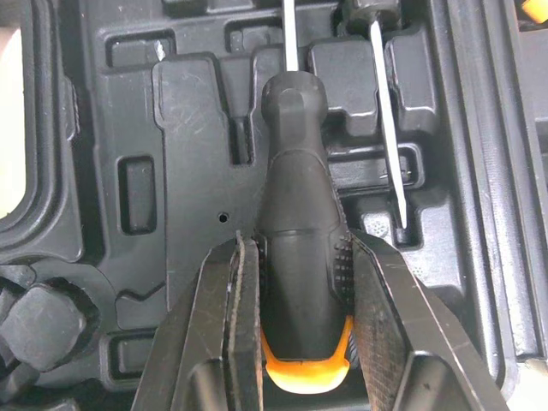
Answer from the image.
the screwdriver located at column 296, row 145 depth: 88 mm.
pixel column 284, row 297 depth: 78 mm.
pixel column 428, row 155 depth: 118 mm.
